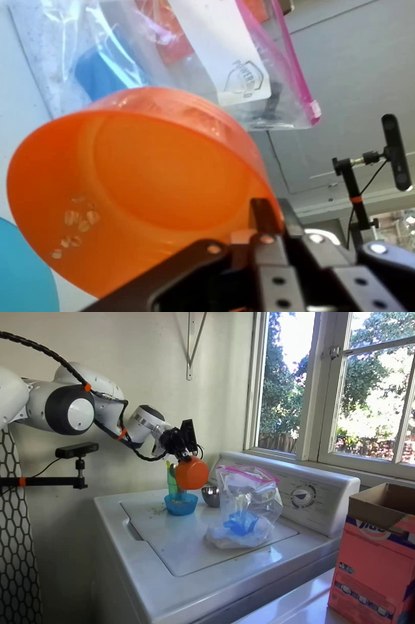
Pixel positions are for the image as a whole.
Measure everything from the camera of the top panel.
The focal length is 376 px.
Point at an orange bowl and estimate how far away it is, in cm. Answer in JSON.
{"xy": [170, 170], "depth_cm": 18.5}
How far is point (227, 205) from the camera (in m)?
0.19
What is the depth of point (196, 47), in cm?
30.0
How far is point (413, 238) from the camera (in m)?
2.28
